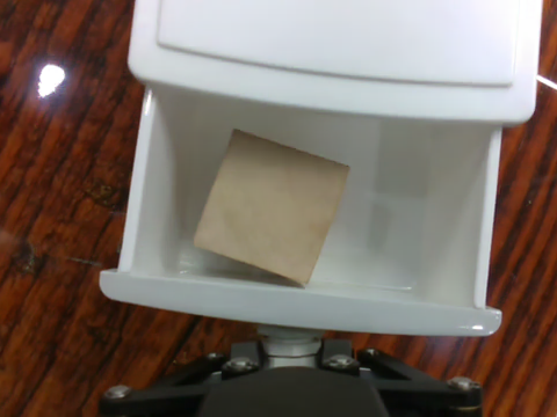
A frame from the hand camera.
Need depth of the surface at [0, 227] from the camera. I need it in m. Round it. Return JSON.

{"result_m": 0.40}

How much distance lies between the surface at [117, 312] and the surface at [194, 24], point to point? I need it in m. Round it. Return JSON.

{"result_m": 0.26}

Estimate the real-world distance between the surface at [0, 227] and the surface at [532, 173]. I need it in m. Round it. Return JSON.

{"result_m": 0.41}

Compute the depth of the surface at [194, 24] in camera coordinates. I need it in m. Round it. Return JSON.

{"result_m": 0.21}

